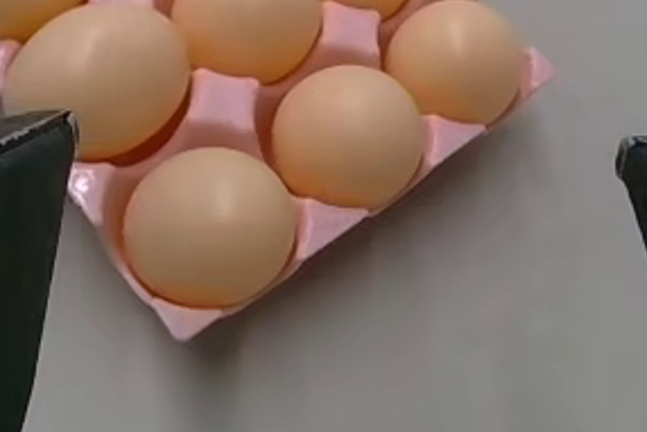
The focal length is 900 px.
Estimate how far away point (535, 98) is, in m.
0.287
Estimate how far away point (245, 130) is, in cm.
23.2
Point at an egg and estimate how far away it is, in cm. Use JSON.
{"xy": [211, 220], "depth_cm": 20.8}
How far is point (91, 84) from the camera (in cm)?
22.4
